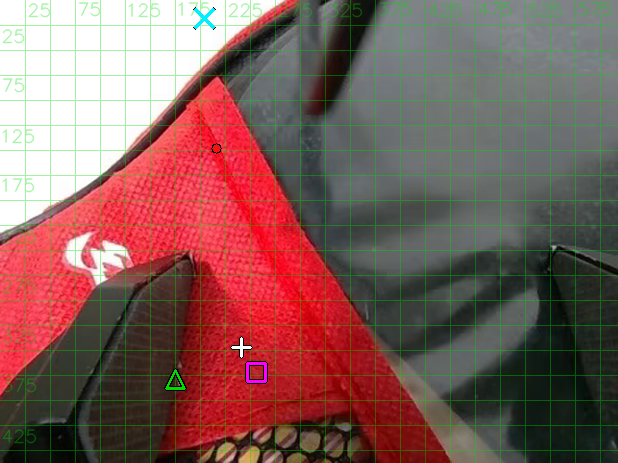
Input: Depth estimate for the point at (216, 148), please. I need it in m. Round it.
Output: 0.11
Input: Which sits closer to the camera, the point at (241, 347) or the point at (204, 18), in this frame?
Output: point at (241, 347)
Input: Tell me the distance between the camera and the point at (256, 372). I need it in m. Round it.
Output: 0.09
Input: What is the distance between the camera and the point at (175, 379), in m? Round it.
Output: 0.09
